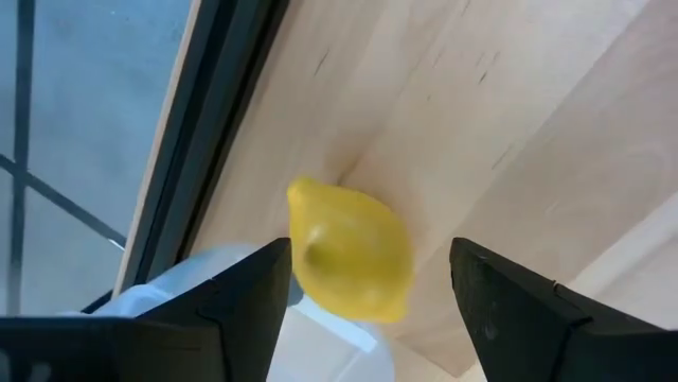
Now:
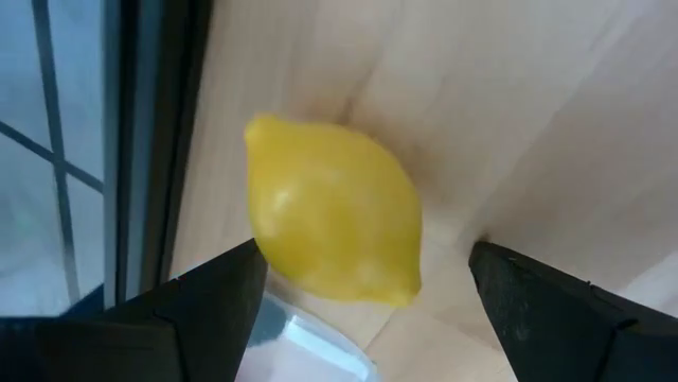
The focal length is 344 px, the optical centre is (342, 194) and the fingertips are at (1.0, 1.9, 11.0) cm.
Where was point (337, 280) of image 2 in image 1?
[350, 301]
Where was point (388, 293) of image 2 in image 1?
[387, 310]
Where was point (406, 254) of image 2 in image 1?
[401, 283]
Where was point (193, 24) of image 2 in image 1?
[240, 103]
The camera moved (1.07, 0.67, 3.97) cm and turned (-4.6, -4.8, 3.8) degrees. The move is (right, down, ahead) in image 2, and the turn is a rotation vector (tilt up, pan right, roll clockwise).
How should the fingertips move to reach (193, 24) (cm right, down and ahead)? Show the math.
Match in image 1: (240, 103)
Lens distortion: small
Without the rotation = (240, 103) rotated by (4.6, 4.8, -3.8) degrees = (262, 81)
Shift in x = 262 − 193 = 69 px
Pixels from centre = 262 − 342 = -80 px
Depth = (focal length × move right − pixels from centre × move ahead) ÷ shift = (344 × 1.07 − (-80) × 3.97) ÷ 69 = (368.08 − (-317.6)) ÷ 69 = 685.68 ÷ 69 = 9.9 cm
Right of the camera = (x − centre x) × depth ÷ focal length = (193 − 342) × 9.9 ÷ 344 = -4.3 cm
Down from the camera = (y − centre y) × depth ÷ focal length = (24 − 194) × 9.9 ÷ 344 = -4.9 cm
From the fingertips = (right, down, depth) − fingertips = (-4.3, -4.9, 9.9) − (1.0, 1.9, 11.0) = (-5.3, -6.8, -1.1) cm
Between the fingers? no
